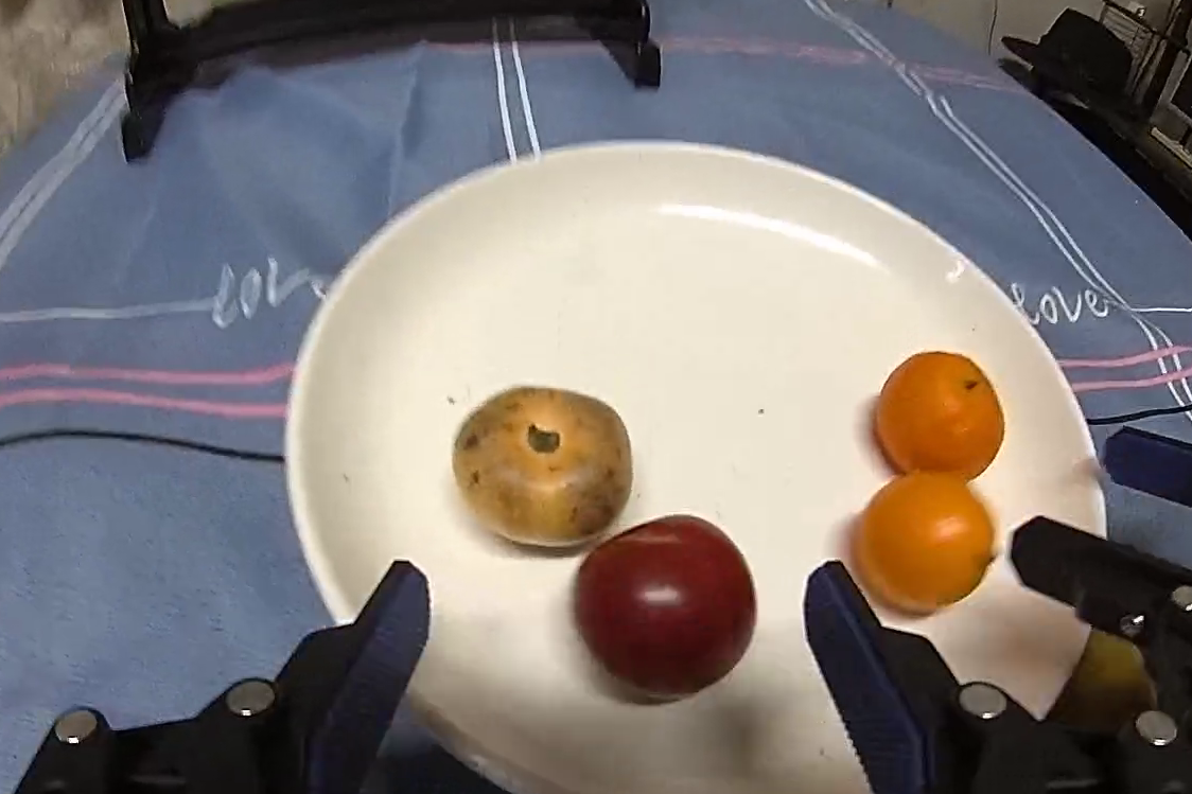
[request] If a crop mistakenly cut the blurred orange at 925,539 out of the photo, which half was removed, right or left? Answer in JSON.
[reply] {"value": "right"}
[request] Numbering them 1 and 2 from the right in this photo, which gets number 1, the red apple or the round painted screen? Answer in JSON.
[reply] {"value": "the red apple"}
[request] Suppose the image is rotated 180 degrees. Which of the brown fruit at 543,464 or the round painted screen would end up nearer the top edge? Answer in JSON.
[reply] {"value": "the brown fruit"}
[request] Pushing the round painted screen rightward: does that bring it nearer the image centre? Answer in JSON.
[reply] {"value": "yes"}
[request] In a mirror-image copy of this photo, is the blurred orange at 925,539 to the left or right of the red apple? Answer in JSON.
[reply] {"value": "left"}
